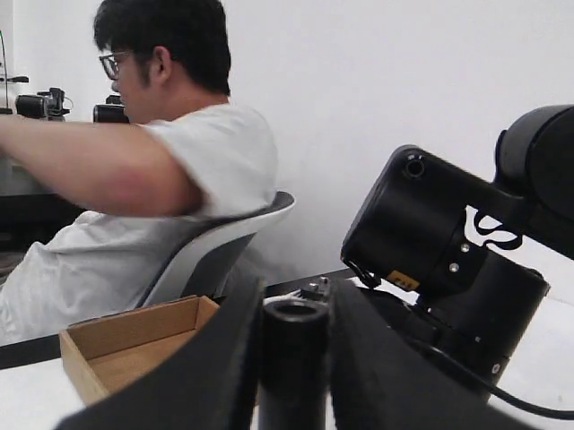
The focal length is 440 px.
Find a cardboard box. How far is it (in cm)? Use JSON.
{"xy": [108, 351], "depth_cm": 46.9}
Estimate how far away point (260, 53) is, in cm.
116.4
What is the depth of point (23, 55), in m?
2.385
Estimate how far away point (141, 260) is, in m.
0.591
